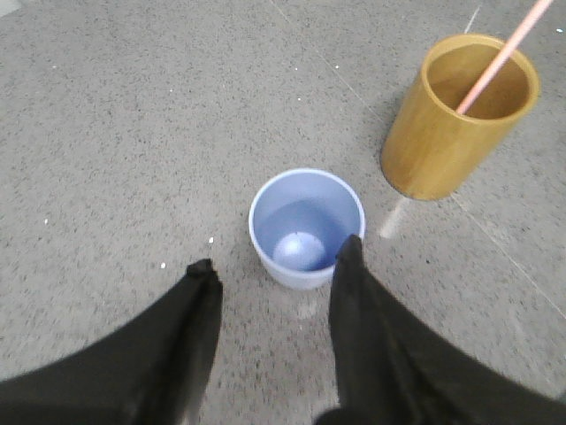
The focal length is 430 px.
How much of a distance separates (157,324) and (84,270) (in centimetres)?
33.9

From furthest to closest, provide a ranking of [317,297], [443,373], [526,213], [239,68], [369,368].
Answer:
[239,68], [526,213], [317,297], [369,368], [443,373]

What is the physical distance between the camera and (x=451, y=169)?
0.35 metres

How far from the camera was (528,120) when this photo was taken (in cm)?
44.6

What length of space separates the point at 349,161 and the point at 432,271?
0.13 m

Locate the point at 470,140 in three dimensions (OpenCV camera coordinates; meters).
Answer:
(0.131, -0.037, 0.308)

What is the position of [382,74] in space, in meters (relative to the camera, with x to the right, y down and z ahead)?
(0.106, -0.127, 0.469)

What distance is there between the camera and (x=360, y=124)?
0.44 m

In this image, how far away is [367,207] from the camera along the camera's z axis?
0.41m

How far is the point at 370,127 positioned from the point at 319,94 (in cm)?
6.4

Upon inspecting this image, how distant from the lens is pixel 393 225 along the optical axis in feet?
1.31

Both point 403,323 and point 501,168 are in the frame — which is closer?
point 403,323

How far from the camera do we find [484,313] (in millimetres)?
369

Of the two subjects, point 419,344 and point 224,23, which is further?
point 224,23

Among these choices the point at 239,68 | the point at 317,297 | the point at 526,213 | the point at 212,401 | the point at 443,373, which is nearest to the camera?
the point at 443,373

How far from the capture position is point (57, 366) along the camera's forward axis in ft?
0.22

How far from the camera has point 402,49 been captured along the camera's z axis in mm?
483

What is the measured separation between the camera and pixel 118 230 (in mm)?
398

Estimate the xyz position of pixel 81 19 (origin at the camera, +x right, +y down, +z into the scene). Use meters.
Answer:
(-0.230, -0.197, 0.498)

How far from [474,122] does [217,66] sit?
28.5 centimetres

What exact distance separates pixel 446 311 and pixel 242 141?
0.24 m

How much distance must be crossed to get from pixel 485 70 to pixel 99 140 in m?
0.35

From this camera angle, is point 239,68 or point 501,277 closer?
point 501,277
